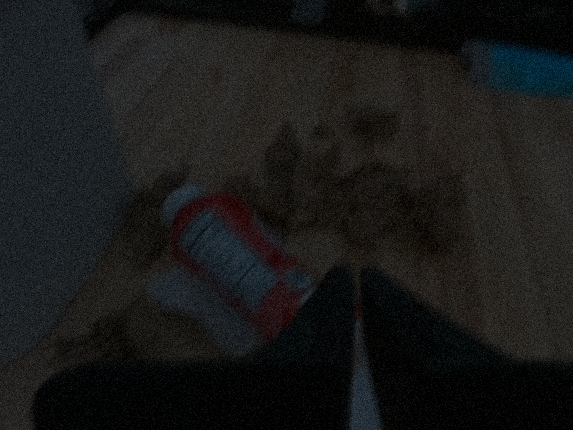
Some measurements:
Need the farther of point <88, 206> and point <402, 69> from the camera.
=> Point <402, 69>, I'd say.
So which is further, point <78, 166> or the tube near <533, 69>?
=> Probably the tube near <533, 69>.
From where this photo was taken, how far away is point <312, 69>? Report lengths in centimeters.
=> That's 54.9 centimeters.
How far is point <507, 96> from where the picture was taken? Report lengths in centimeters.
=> Maybe 51.4 centimeters.
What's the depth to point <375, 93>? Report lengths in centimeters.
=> Approximately 51.0 centimeters.
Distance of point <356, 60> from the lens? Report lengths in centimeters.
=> Close to 57.0 centimeters.
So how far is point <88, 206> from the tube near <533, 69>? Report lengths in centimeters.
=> It's about 57.5 centimeters.
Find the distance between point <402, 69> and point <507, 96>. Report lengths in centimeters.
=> It's about 15.3 centimeters.
